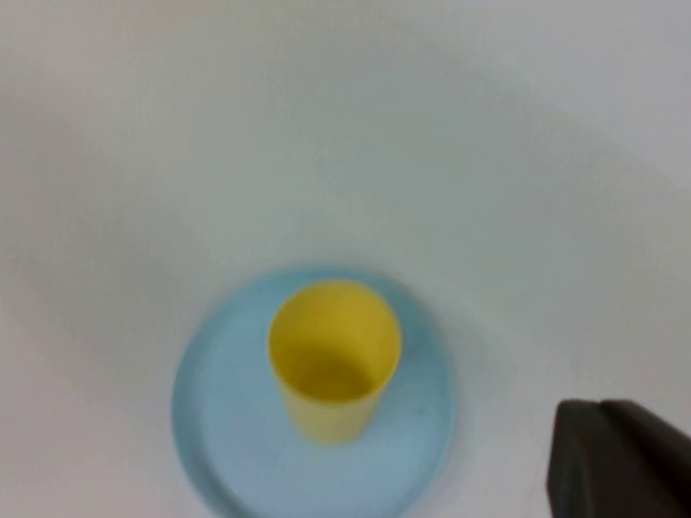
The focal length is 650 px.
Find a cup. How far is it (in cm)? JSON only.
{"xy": [335, 334], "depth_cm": 43.2}
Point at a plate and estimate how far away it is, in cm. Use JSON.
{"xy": [248, 463], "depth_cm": 40.9}
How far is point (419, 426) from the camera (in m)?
0.42
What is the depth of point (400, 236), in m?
0.49
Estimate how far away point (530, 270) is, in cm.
48.2
